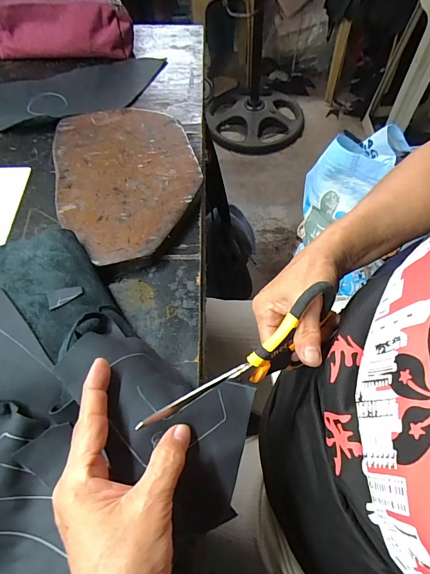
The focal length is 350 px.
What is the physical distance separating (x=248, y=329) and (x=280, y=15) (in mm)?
1674

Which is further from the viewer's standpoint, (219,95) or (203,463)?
(219,95)

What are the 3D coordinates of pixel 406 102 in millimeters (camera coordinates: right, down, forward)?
(711, -672, 1325)

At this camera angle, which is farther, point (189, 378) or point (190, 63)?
point (190, 63)

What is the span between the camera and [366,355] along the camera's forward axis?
23.7cm

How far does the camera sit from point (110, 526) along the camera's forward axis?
7.03 inches

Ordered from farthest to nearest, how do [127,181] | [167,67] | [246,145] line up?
[246,145], [167,67], [127,181]

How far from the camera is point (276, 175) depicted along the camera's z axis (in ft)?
5.063

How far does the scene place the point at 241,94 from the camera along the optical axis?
70.88 inches

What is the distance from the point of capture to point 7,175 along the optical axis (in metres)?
0.502

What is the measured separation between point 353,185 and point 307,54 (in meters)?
1.605

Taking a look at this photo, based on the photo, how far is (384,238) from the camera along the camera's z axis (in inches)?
13.17

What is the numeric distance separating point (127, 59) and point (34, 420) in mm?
626

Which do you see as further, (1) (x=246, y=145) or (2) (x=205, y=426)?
(1) (x=246, y=145)

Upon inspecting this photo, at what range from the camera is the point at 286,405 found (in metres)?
0.334

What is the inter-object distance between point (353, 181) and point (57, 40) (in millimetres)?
549

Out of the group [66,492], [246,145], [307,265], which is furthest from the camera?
[246,145]

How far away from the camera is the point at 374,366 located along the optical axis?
22.6 cm

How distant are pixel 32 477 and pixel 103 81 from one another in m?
0.600

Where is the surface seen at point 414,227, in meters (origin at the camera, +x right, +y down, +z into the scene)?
(0.193, -0.056, 0.335)

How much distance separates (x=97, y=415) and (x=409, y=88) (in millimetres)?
1504

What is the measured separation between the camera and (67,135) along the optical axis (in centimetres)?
50.4

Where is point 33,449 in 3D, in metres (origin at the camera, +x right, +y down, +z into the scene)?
(-0.141, 0.127, 0.268)
